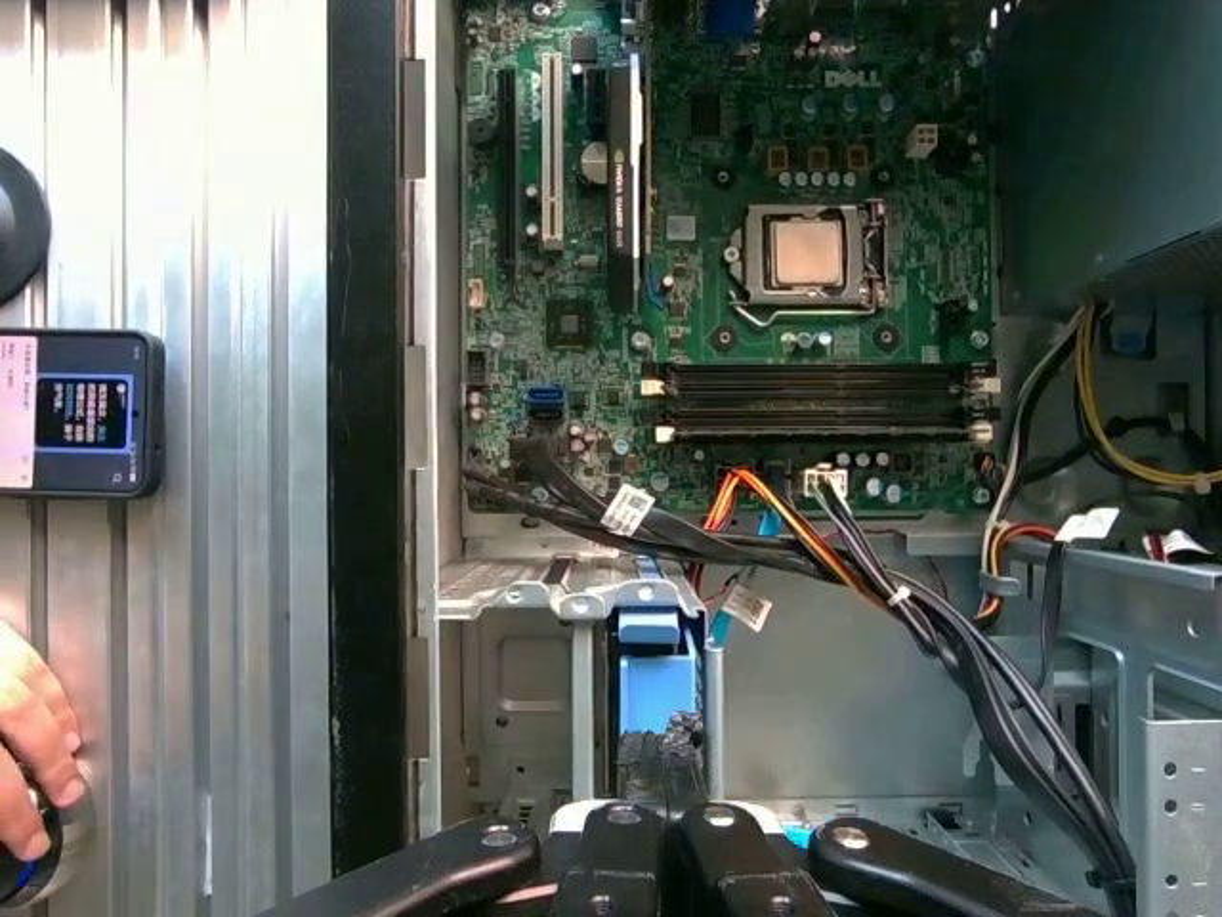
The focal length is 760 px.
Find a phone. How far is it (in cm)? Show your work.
Location: (77, 413)
Endpoints: (82, 331), (82, 495)
Size in the image = 495 − 331 = 164 px
True size ≈ 7.7 cm
Depth = focal length × true size / size in the image = 760 × 7.7 / 164 = 35.7 cm
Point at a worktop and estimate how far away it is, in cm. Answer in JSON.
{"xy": [231, 383], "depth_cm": 36.3}
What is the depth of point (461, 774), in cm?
33.7
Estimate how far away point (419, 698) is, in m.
0.195
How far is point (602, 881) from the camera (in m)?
0.093
